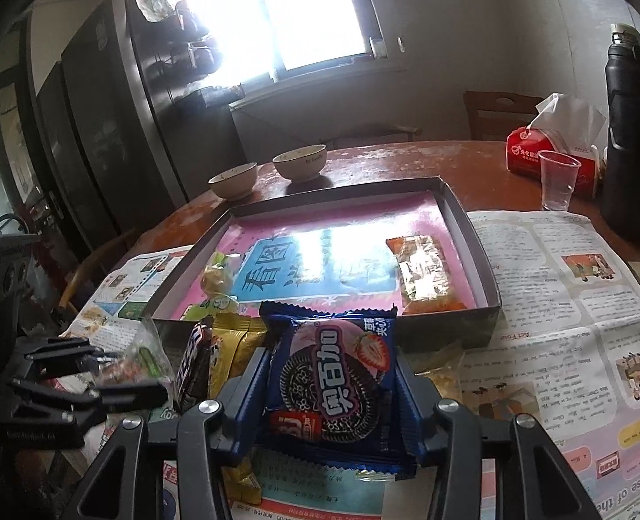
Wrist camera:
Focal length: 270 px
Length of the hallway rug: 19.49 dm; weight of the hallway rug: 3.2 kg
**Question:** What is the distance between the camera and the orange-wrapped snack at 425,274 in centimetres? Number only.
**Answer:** 18.0

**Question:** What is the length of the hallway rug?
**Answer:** The hallway rug is 19.49 dm long.

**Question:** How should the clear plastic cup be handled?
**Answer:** Grip it lightly to avoid crushing it.

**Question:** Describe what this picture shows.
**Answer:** Robot gripper jaws are around a blue cookie packet in front of a shallow open box with wrapped snacks in it, on a newspaper-covered reddish-brown table with bowls, a tissue pack, a clear cup and a black bottle.

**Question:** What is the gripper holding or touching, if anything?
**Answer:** A blue packet of cookies

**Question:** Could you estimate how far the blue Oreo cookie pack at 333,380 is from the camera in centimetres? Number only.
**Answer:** 9.4

